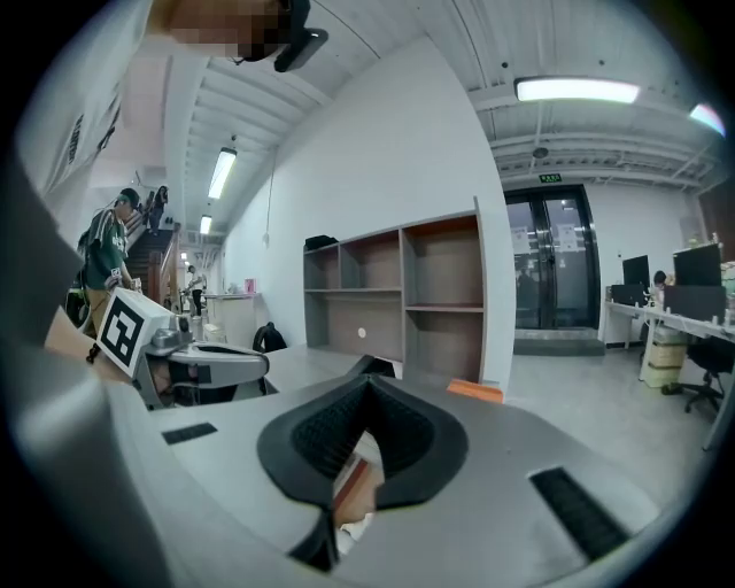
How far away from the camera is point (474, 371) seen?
0.53 meters

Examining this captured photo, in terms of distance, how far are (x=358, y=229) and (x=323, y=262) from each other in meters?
0.31

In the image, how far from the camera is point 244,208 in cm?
235.7

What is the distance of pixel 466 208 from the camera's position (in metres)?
0.54

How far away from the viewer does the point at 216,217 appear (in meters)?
3.13

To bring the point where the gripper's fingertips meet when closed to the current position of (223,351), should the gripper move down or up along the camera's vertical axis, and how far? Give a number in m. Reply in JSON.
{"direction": "down", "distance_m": 0.025}

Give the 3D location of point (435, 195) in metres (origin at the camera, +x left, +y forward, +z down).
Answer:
(-0.257, 0.607, -0.365)

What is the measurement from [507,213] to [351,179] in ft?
2.55

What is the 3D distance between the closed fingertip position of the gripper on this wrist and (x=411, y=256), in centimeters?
56.9

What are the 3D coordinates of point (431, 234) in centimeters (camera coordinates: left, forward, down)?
(-23.3, 62.4, -20.5)

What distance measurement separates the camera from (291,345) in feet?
4.38

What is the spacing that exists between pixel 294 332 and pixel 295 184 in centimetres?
122.7

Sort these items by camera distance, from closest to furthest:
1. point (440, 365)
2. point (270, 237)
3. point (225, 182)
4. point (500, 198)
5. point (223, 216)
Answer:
point (500, 198) < point (440, 365) < point (270, 237) < point (225, 182) < point (223, 216)

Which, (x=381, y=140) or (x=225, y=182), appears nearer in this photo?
(x=381, y=140)

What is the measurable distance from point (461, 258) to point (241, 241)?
3054 millimetres

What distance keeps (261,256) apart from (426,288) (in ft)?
5.95

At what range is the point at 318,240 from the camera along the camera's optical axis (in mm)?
867

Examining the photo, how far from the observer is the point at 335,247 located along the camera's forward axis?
796 mm

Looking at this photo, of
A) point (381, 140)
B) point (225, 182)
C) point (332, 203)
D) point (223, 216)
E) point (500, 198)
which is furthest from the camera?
point (223, 216)

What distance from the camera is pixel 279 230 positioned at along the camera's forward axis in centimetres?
141.2

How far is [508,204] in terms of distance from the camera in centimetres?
225.6

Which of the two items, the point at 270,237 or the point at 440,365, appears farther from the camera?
the point at 270,237

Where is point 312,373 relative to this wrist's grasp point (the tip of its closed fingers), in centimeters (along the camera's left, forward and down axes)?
(22.5, 52.6, 29.2)

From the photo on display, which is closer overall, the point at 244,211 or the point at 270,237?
the point at 270,237

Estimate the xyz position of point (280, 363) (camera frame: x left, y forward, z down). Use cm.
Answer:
(42.2, 71.7, 35.4)

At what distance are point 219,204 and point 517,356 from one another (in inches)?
233.60

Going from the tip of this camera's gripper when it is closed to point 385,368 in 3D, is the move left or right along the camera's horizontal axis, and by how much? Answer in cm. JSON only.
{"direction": "right", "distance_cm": 5.4}
